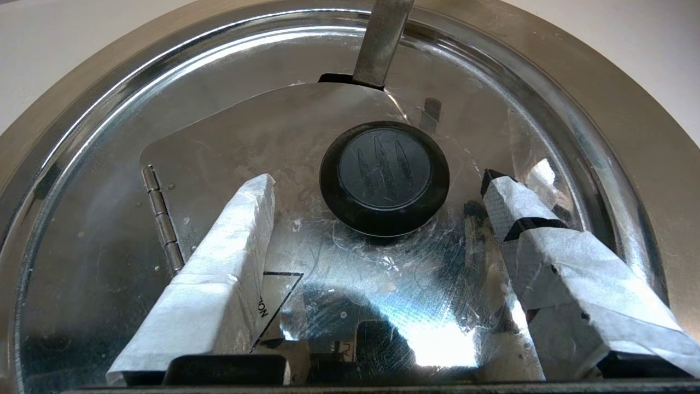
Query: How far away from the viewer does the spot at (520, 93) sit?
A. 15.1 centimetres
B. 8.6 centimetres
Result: A
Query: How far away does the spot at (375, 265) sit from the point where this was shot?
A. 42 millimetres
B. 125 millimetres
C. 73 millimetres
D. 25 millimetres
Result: B
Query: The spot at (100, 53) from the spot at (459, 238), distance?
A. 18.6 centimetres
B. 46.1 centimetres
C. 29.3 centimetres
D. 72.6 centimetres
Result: A
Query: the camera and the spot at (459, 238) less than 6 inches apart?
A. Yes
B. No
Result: A
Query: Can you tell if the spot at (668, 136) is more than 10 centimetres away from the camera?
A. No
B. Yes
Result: B
